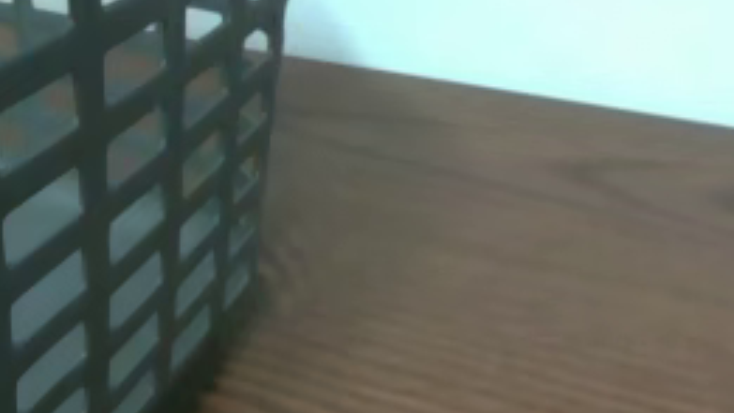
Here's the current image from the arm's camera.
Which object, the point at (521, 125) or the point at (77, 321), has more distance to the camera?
point at (521, 125)
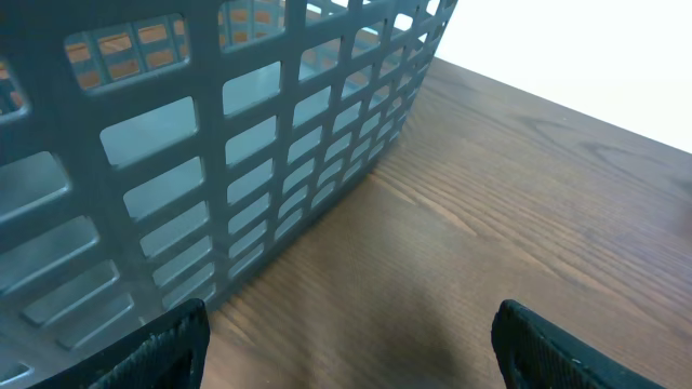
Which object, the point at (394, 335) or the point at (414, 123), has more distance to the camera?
point at (414, 123)
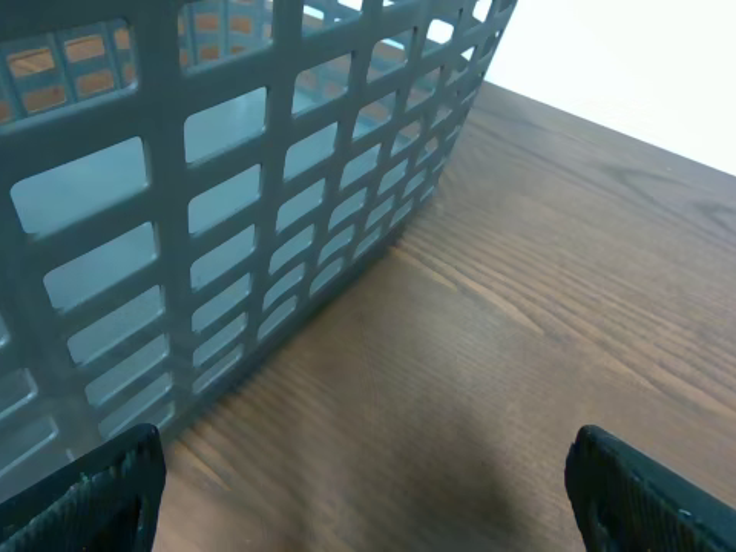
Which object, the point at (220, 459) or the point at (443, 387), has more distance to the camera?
point at (443, 387)
